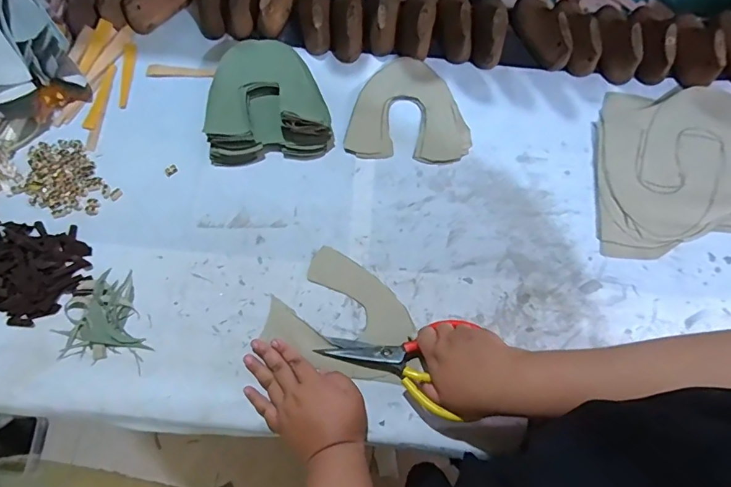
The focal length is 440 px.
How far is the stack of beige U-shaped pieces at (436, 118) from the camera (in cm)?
64.5
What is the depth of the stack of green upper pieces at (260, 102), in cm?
63.3
